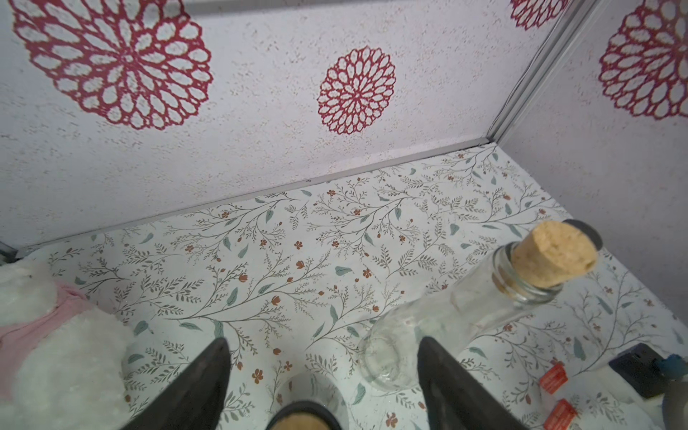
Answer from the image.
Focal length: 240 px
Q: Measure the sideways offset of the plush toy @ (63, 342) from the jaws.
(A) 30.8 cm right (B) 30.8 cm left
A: (B) 30.8 cm left
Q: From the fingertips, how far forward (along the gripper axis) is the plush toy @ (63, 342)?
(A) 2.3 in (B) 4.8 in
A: (B) 4.8 in
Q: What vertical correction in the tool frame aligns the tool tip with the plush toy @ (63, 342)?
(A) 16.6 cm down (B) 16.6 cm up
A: (A) 16.6 cm down
